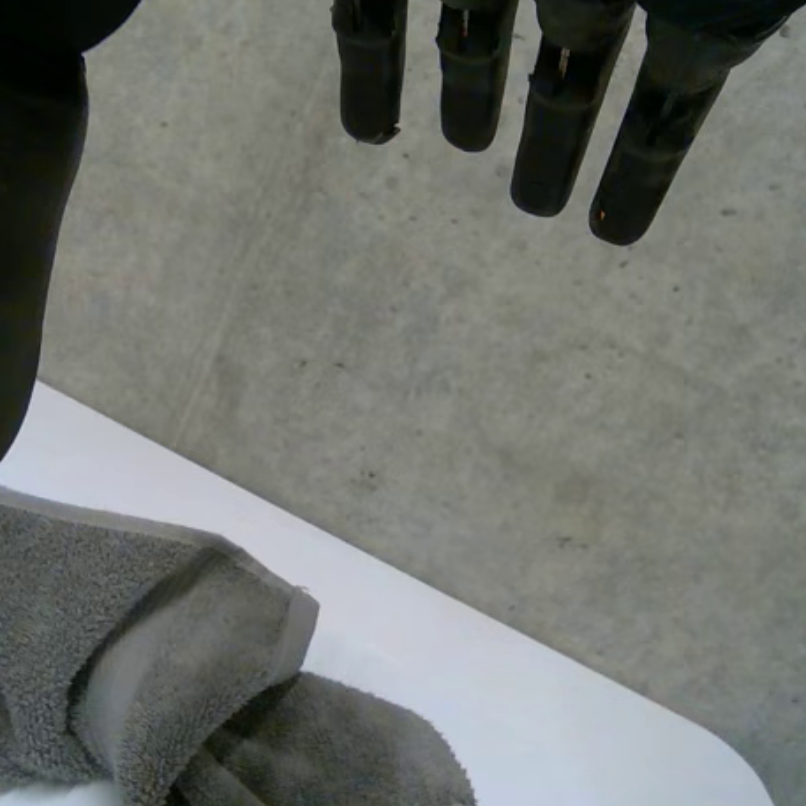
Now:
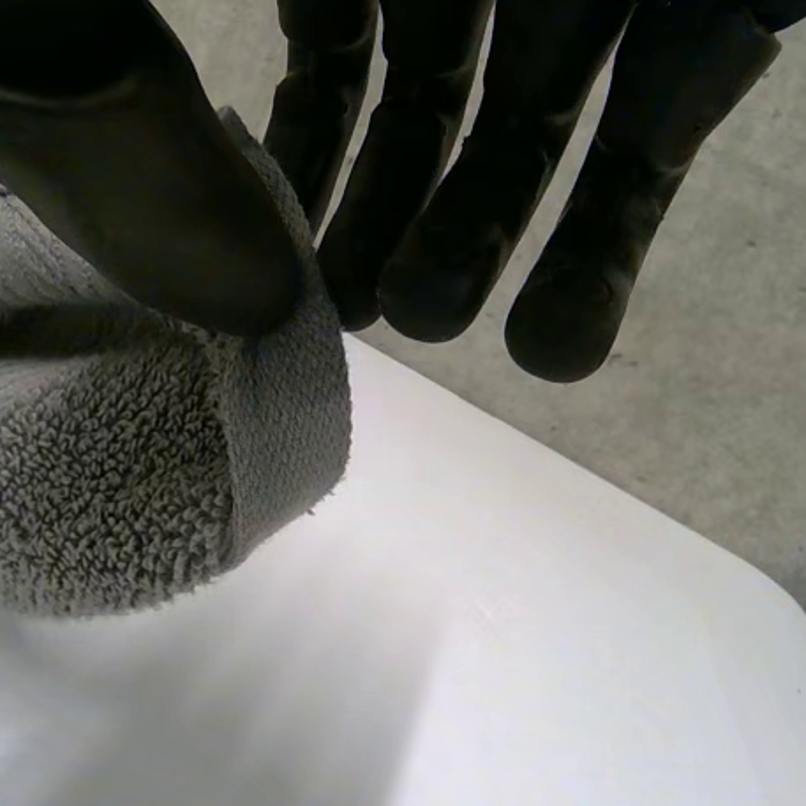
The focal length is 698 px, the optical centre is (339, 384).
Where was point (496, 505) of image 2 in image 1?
[464, 737]
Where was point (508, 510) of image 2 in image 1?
[476, 741]
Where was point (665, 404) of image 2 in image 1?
[615, 583]
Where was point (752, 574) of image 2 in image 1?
[711, 745]
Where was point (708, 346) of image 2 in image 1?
[649, 529]
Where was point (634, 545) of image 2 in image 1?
[597, 749]
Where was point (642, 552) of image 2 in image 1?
[606, 756]
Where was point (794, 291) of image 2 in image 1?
[721, 478]
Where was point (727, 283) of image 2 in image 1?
[661, 471]
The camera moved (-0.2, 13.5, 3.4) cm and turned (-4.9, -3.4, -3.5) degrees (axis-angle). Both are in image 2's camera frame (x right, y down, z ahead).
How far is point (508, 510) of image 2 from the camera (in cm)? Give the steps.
In image 1: (476, 741)
Lens distortion: small
With the camera's turn undone = (476, 741) rotated by (4.9, 3.4, 3.5) degrees = (493, 681)
Shift in y = 681 - 510 = 171 px
Pixels from centre = 681 - 384 = 297 px
Depth = (focal length · move down - pixels from centre · move ahead) / shift = (698 · 13.5 - 297 · 3.4) / 171 = (9423 - 1009.8) / 171 = 8413.2 / 171 = 49.2 cm
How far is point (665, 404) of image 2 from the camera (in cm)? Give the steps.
In image 1: (615, 583)
Lens distortion: small
With the camera's turn undone = (615, 583) rotated by (4.9, 3.4, 3.5) degrees = (646, 542)
Shift in y = 542 - 404 = 138 px
Pixels from centre = 542 - 384 = 158 px
Depth = (focal length · move down - pixels from centre · move ahead) / shift = (698 · 13.5 - 158 · 3.4) / 138 = (9423 - 537.2) / 138 = 8885.8 / 138 = 64.4 cm
